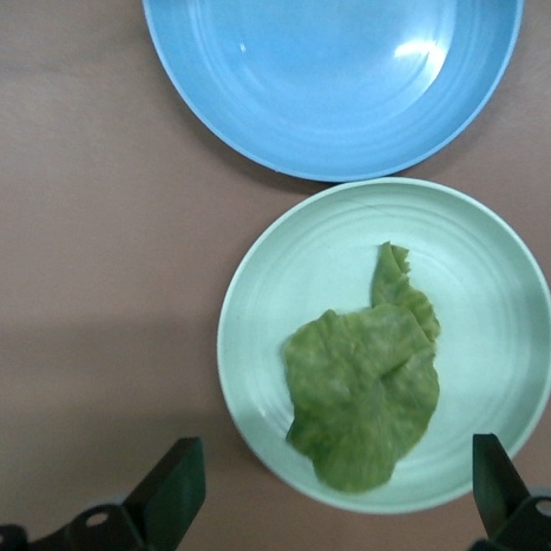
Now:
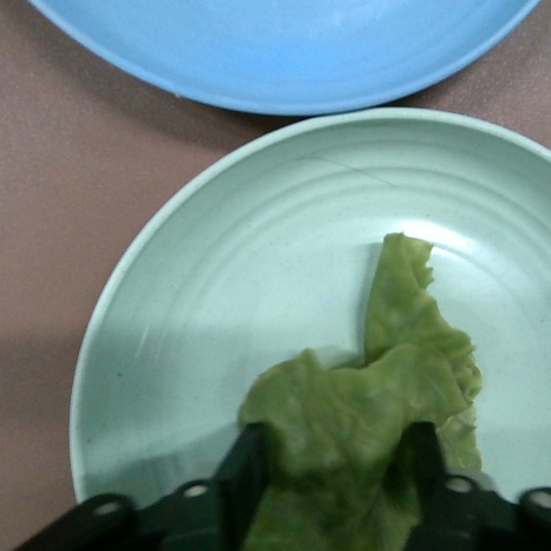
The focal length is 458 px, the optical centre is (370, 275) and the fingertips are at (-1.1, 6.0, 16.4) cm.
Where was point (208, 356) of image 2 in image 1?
[283, 310]
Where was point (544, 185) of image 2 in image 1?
[476, 219]
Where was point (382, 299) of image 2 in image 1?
[382, 278]
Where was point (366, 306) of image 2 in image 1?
[373, 282]
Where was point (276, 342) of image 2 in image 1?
[321, 303]
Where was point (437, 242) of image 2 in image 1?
[416, 247]
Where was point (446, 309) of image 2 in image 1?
[419, 285]
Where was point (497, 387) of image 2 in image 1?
[448, 332]
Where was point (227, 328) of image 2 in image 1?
[293, 294]
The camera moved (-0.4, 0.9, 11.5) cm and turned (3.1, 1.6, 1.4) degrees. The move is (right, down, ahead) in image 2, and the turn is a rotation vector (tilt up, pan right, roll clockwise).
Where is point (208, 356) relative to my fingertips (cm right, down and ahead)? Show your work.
In image 1: (283, 310)
Lens distortion: small
Without the rotation = (283, 310) rotated by (-3.1, -1.6, -1.4) degrees = (270, 338)
Shift in x = 270 − 208 = 62 px
Pixels from centre = 270 − 370 = -100 px
Depth = (focal length × move right − pixels from centre × move ahead) ÷ shift = (458 × (-0.4) − (-100) × 11.5) ÷ 62 = (-183.2 − (-1150)) ÷ 62 = 966.8 ÷ 62 = 15.6 cm
Right of the camera = (x − centre x) × depth ÷ focal length = (208 − 370) × 15.6 ÷ 458 = -5.5 cm
Down from the camera = (y − centre y) × depth ÷ focal length = (356 − 275) × 15.6 ÷ 458 = 2.8 cm
From the fingertips = (right, down, depth) − fingertips = (-5.5, 2.8, 15.6) − (-1.1, 6.0, 16.4) = (-4.4, -3.2, -0.8) cm
Between the fingers? no
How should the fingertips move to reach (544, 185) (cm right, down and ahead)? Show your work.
In image 1: (476, 219)
Lens distortion: small
Without the rotation = (476, 219) rotated by (-3.1, -1.6, -1.4) degrees = (461, 242)
Shift in x = 461 − 544 = -83 px
Pixels from centre = 461 − 370 = 91 px
Depth = (focal length × move right − pixels from centre × move ahead) ÷ shift = (458 × (-0.4) − 91 × 11.5) ÷ (-83) = (-183.2 − 1046.5) ÷ (-83) = -1229.7 ÷ (-83) = 14.8 cm
Right of the camera = (x − centre x) × depth ÷ focal length = (544 − 370) × 14.8 ÷ 458 = 5.6 cm
Down from the camera = (y − centre y) × depth ÷ focal length = (185 − 275) × 14.8 ÷ 458 = -2.9 cm
From the fingertips = (right, down, depth) − fingertips = (5.6, -2.9, 14.8) − (-1.1, 6.0, 16.4) = (6.7, -8.9, -1.6) cm
Between the fingers? no
